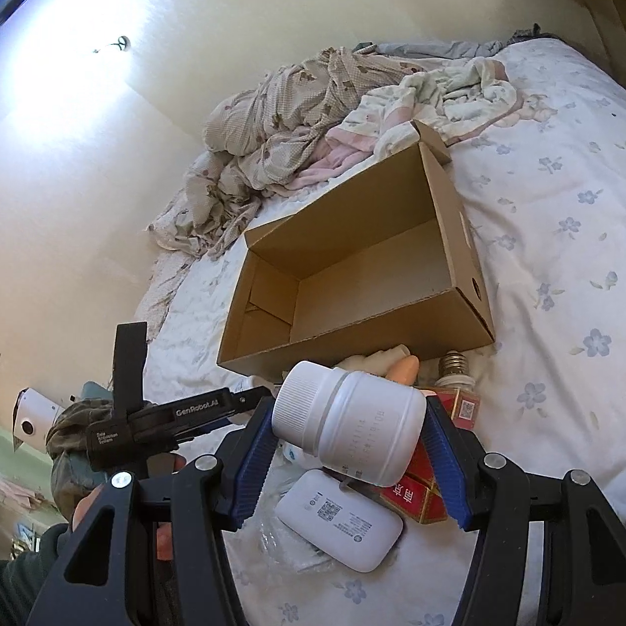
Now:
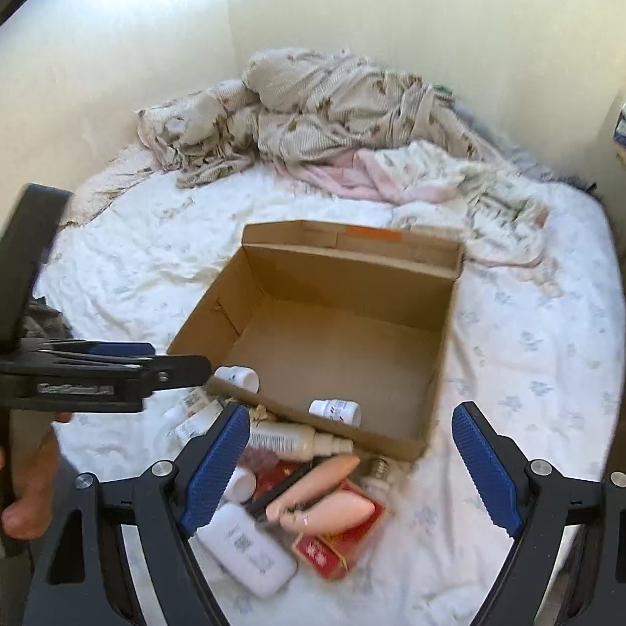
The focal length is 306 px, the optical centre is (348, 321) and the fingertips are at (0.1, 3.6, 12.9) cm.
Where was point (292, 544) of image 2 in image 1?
[380, 493]
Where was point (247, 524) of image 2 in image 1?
[330, 487]
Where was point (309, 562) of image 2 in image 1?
[400, 508]
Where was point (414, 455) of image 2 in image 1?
[484, 330]
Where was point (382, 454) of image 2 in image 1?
[451, 348]
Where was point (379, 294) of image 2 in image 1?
[376, 208]
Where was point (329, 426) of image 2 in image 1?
[368, 337]
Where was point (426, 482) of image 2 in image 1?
[514, 354]
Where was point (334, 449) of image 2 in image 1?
[388, 362]
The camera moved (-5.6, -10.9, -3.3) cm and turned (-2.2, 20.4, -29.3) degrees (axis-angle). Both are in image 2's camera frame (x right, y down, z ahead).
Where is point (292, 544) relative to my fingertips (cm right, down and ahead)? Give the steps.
In image 1: (380, 493)
Lens distortion: too large to triangulate
Depth by eye ≈ 22.4 cm
Right of the camera ≈ -5.2 cm
Down from the camera ≈ 20.7 cm
Offset = (right, down, depth) - fingertips = (-5.2, 20.7, 22.4) - (0.1, 3.6, 12.9) = (-5.3, 17.1, 9.5) cm
If I closed now, would that point be between the fingertips? no
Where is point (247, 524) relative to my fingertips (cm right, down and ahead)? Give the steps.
In image 1: (330, 487)
Lens distortion: too large to triangulate
Depth by eye ≈ 23.4 cm
Right of the camera ≈ -9.7 cm
Down from the camera ≈ 19.4 cm
Offset = (right, down, depth) - fingertips = (-9.7, 19.4, 23.4) - (0.1, 3.6, 12.9) = (-9.8, 15.8, 10.5) cm
If I closed now, would that point be between the fingertips? no
